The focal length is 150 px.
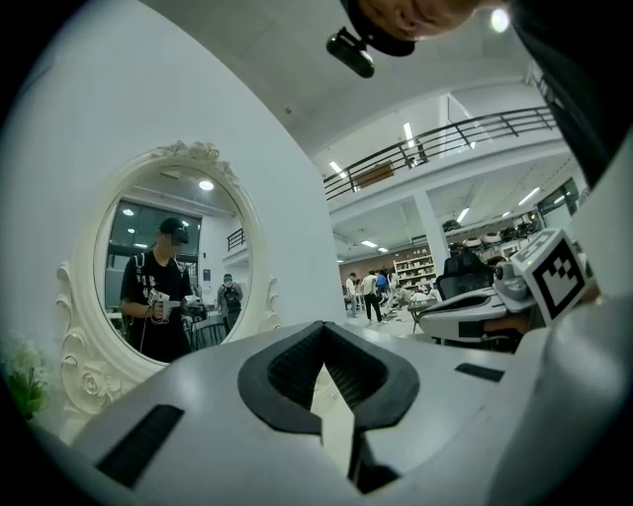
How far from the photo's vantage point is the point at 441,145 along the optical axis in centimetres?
216.4

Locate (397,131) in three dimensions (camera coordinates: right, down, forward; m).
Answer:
(2.257, -3.529, 3.321)

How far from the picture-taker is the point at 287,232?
2.126 ft

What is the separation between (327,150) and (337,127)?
80.2 cm

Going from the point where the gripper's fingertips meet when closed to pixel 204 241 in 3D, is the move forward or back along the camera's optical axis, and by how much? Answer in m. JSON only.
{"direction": "forward", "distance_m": 0.266}

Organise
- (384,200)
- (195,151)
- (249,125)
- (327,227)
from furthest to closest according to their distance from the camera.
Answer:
(384,200)
(327,227)
(249,125)
(195,151)

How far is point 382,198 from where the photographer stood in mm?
2611

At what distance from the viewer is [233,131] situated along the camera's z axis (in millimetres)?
480

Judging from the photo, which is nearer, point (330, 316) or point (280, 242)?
point (280, 242)

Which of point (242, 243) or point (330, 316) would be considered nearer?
point (242, 243)

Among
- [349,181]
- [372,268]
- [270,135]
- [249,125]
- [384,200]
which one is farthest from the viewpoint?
[372,268]

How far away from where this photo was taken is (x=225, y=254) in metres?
0.422

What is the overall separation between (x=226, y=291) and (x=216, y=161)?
1.350 ft

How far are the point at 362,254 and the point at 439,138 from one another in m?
3.700

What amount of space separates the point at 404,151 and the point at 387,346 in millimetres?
3597

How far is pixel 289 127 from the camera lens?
3.598m

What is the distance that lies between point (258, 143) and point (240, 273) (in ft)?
2.041

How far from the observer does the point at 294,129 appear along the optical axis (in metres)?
3.670

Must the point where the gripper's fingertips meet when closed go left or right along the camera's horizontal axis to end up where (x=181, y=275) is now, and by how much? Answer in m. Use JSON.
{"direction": "left", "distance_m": 0.368}

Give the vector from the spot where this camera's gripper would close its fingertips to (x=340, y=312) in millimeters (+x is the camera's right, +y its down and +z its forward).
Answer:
(128, 327, 793)

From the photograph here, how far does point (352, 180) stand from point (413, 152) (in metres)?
1.444

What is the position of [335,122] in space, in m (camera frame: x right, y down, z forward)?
(0.458, -3.658, 3.342)

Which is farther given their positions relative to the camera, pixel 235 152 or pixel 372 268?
pixel 372 268

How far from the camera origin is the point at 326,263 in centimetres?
90.9

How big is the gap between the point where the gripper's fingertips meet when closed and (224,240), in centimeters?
45.6

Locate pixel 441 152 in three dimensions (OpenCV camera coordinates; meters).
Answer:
(2.427, -2.001, 2.118)

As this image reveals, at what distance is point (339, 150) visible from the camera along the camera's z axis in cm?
413.8
